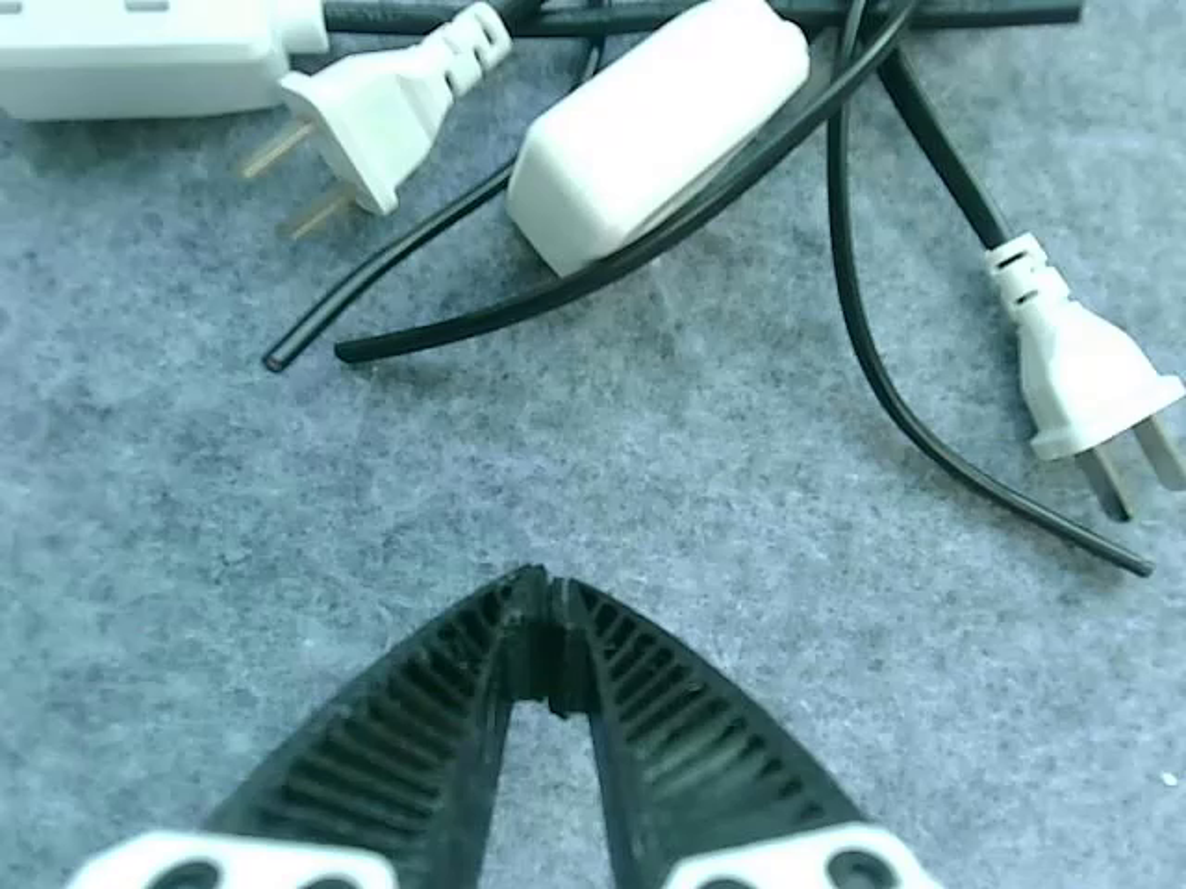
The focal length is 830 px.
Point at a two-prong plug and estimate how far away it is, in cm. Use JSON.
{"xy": [1094, 388], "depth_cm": 14.9}
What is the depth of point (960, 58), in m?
0.172
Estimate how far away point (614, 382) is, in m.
0.152
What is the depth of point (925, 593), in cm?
15.0
